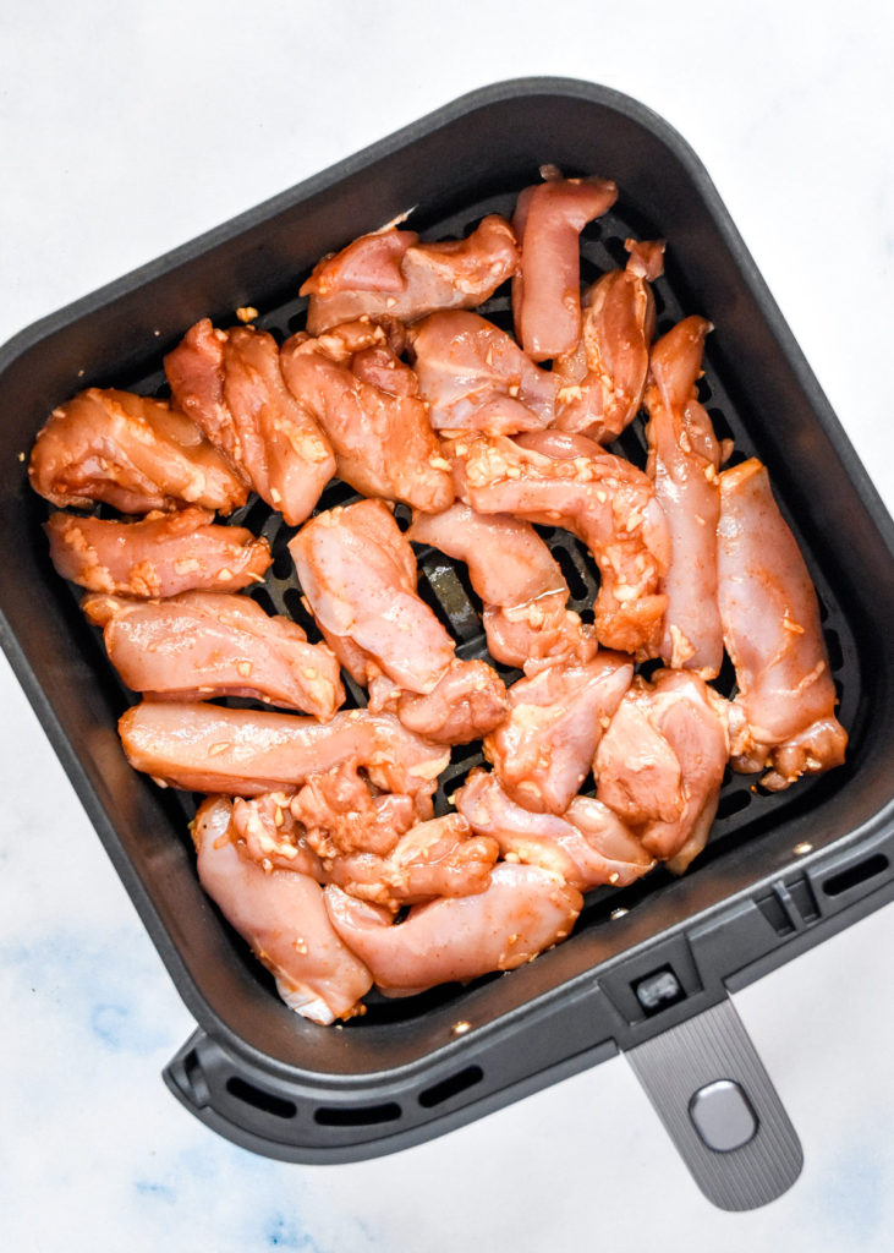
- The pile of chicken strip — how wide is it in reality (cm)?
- 21.5 cm
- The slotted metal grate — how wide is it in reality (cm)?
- 20.8 cm
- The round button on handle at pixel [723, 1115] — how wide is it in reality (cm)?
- 1.8 cm
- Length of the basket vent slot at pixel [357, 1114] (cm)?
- 2.3 cm
